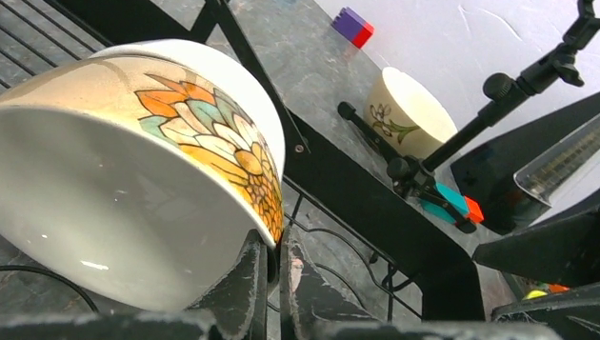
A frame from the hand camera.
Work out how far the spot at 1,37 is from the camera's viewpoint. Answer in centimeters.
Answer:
approximately 25.9 cm
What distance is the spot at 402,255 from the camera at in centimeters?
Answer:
approximately 31.6 cm
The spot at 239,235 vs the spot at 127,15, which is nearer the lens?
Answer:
the spot at 239,235
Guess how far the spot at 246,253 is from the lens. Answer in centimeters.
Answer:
approximately 11.2 cm
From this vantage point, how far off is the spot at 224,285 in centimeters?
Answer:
approximately 9.2 cm
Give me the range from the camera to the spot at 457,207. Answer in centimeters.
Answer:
approximately 46.0 cm
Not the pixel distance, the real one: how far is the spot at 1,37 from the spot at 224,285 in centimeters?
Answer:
approximately 26.8 cm
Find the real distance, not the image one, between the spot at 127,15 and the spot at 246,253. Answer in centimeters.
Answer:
approximately 21.9 cm
